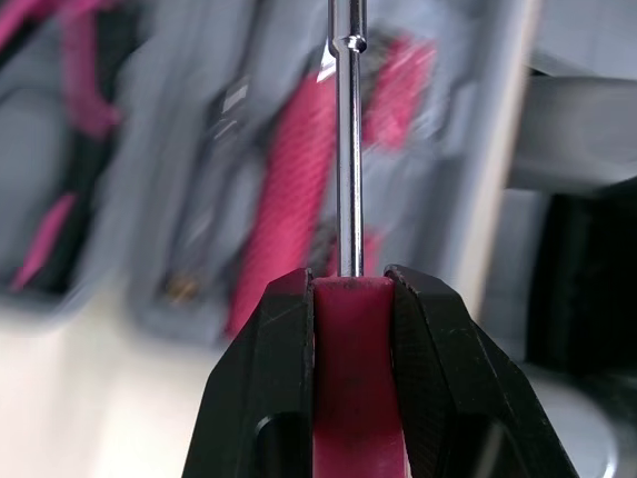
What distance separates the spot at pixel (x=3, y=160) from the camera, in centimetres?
Its depth is about 13.4 cm.
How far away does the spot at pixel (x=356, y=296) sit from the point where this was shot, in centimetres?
It's roughly 8.5 cm from the lens.
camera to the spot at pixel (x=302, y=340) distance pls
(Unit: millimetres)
Looks like 67 mm.
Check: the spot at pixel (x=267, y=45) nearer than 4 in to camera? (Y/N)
N
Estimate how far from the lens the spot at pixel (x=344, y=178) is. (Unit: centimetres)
Roughly 9.8 cm.
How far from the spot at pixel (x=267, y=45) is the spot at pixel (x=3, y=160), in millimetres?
approx 96 mm
